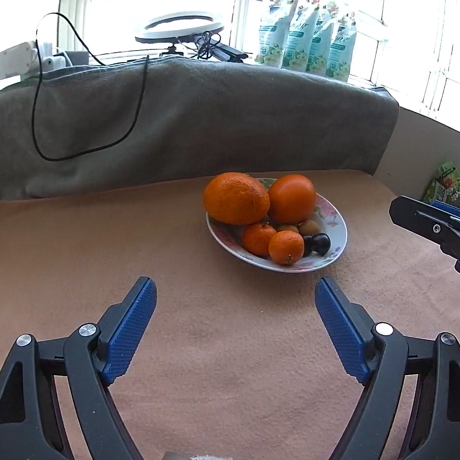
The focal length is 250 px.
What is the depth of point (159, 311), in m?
0.215
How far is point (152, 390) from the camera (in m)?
0.151
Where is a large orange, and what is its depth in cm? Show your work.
Position in the image: (235, 198)
Edge pixels: (203, 198), (269, 198)
Span in pixels = 269 - 203 = 66 px
Real span ~ 7.2 cm
Depth = focal length * real span / span in pixels = 250 * 7.2 / 66 = 27.3 cm
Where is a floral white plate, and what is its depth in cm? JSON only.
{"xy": [330, 220], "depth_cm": 31.5}
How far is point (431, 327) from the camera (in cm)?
20.3
